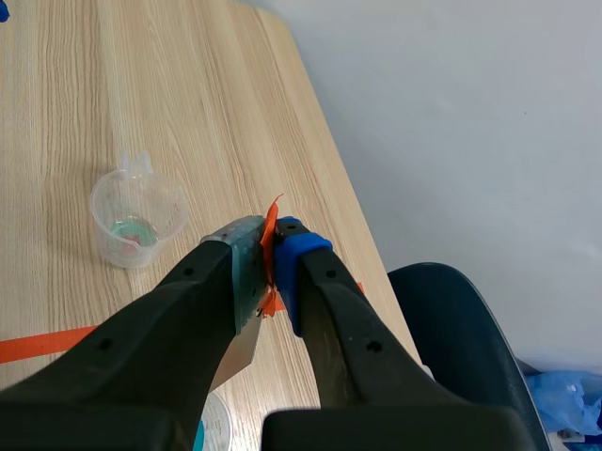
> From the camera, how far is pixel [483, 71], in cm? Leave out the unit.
81.8
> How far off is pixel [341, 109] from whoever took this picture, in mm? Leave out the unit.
987
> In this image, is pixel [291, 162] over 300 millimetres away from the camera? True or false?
True.
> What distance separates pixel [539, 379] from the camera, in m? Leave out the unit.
1.810
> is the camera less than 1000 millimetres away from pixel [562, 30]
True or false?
True.
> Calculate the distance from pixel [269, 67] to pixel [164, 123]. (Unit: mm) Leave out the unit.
287
